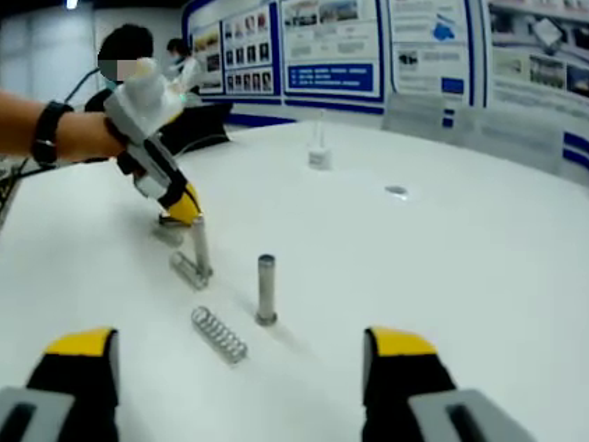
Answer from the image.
Find the distance between the point at (x=489, y=112) and the camera. Use centimetres. 79 centimetres
From the camera's point of view, is the point at (x=430, y=64) or the point at (x=7, y=66) farther away? The point at (x=7, y=66)
Please verify whether the lens is less than 140 centimetres from the point at (x=34, y=34). (Y/N) N
Camera distance of the point at (x=461, y=152), in centimetres? 79 centimetres
camera to the point at (x=370, y=103) distance pls
Use centimetres. 220 centimetres
how far apart the point at (x=461, y=152) and the point at (x=7, y=321)
Use centimetres. 104 centimetres
What's the camera depth reading for the point at (x=7, y=321), in centimetres? 16 centimetres
